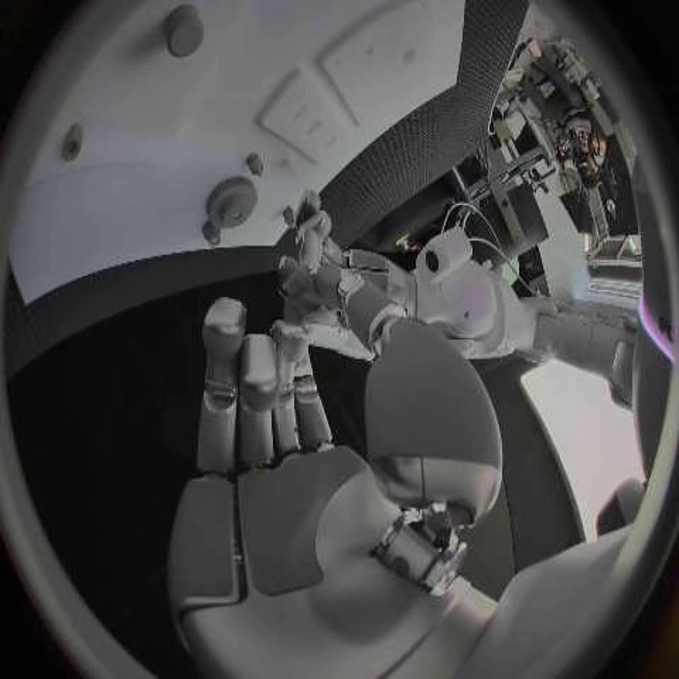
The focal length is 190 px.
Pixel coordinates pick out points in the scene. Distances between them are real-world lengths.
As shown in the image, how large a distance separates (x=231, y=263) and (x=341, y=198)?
239 millimetres

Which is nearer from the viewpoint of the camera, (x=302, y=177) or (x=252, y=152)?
(x=252, y=152)

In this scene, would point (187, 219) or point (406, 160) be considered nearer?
point (187, 219)

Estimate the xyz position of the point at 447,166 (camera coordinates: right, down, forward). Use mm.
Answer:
(338, -410, 415)

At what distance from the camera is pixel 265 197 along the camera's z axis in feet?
0.71

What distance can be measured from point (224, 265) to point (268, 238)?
0.293 ft

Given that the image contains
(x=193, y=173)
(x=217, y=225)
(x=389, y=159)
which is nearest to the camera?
(x=193, y=173)

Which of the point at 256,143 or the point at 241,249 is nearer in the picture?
the point at 256,143

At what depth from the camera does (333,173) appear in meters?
0.25

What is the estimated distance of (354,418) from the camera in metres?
1.04

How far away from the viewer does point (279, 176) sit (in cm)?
19.7

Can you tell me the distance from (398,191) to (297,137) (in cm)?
40.5

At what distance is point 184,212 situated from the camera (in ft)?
0.48

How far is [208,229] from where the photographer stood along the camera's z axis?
184 mm

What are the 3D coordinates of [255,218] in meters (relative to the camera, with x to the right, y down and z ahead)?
(-0.114, -0.142, 0.245)

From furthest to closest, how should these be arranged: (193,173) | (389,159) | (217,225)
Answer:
1. (389,159)
2. (217,225)
3. (193,173)

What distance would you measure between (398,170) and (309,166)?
0.804ft

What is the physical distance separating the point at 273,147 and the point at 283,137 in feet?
0.05

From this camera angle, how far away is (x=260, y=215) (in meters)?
0.25

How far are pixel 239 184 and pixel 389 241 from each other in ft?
4.50

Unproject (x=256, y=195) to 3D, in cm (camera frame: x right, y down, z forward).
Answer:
(-8.9, -13.3, 18.7)

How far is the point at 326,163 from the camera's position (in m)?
0.22

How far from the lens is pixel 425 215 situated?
1228 mm
